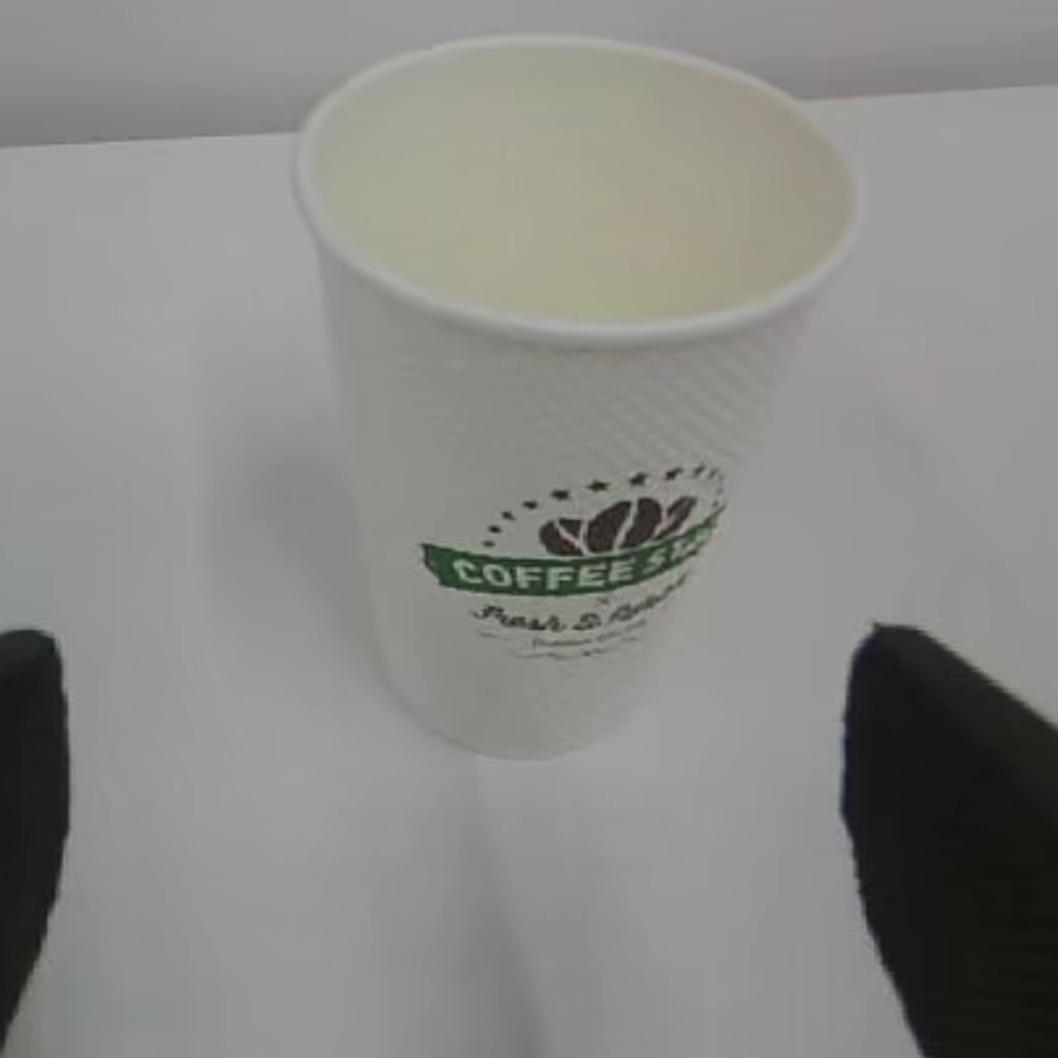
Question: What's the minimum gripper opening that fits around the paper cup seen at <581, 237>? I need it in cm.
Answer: 7.0 centimeters.

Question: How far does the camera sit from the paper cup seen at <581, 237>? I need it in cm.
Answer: 25.3 centimeters.

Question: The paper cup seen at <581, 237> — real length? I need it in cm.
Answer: 11.3 centimeters.

